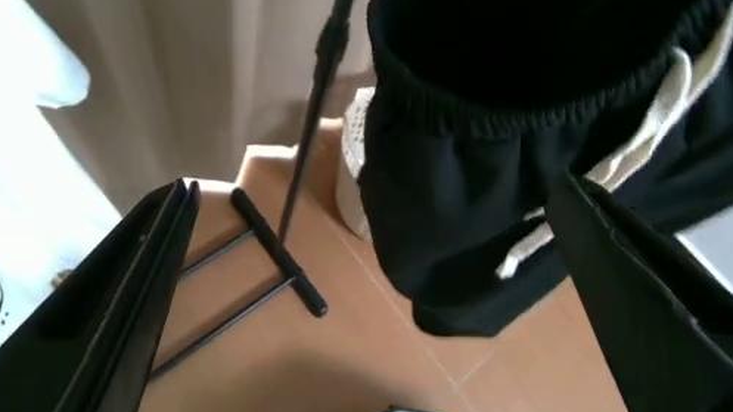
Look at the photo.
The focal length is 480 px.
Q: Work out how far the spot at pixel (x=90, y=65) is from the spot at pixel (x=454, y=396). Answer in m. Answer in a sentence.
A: As the crow flies, the spot at pixel (x=90, y=65) to the spot at pixel (x=454, y=396) is 1.108 meters.
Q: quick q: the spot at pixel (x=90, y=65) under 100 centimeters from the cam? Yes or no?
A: Yes
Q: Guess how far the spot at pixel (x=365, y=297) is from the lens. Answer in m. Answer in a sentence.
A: Looking through the camera, the spot at pixel (x=365, y=297) is about 1.313 meters away.
